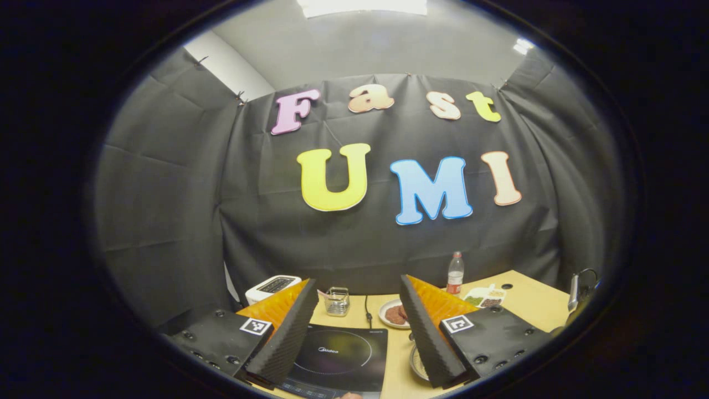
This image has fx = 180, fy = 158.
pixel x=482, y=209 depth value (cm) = 65.9
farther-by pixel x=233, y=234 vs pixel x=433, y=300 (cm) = 69.3
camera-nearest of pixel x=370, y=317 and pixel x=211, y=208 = pixel x=370, y=317
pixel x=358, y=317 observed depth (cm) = 52.6
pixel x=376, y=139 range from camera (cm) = 79.6
